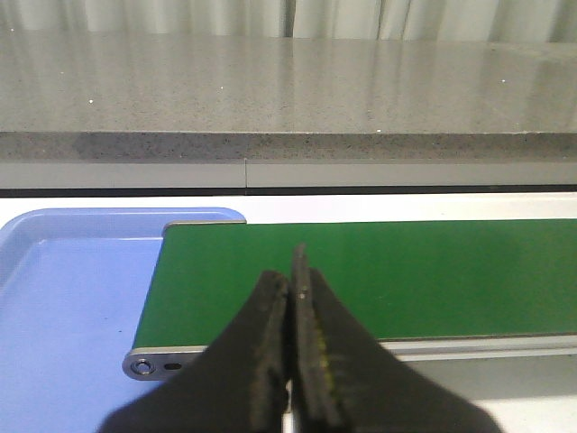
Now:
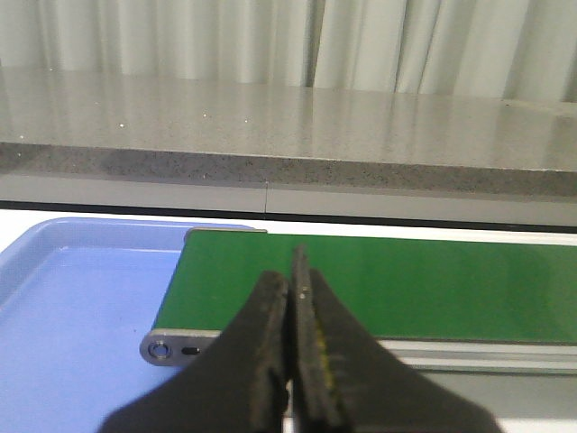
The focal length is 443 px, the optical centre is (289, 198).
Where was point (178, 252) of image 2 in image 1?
[158, 242]
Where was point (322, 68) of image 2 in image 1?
[301, 15]
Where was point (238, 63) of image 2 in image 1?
[211, 13]
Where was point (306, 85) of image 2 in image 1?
[286, 34]
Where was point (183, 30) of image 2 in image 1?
out of view
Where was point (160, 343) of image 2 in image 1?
[142, 360]
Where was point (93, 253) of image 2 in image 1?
[72, 245]
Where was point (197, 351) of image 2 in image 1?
[180, 366]
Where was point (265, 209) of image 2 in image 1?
[246, 184]
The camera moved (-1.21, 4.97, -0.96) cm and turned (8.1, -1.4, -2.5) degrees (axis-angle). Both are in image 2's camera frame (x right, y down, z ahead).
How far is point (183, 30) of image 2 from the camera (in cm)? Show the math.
In image 1: out of view, so can't triangulate
Depth by eye: about 107.3 cm
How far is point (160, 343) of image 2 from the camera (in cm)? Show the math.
In image 1: (142, 360)
Lens distortion: small
Corrected for the turn = (142, 360) rotated by (-8.1, 1.4, 2.5) degrees = (136, 427)
Parallax in y = 427 - 343 = 84 px
Pixels from centre = 427 - 198 = 229 px
Depth = (focal length * move down - pixels from centre * move ahead) / parallax = (443 * 4.97 - 229 * (-0.96)) / 84 = (2201.71 - (-219.84)) / 84 = 2421.55 / 84 = 28.8 cm
